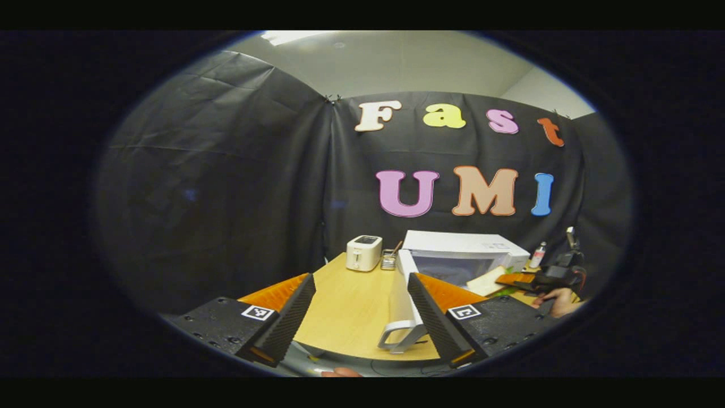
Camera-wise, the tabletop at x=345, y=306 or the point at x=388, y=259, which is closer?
tabletop
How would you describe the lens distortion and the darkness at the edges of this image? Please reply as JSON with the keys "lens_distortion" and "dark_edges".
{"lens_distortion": "strong fisheye curvature", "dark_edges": true}
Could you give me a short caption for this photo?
A robot gripper reaches toward a white appliance on a wooden table, with colorful letters on a black curtain behind it.
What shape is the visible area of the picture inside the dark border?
It is roughly oval, with its top and bottom cut off by black bands.
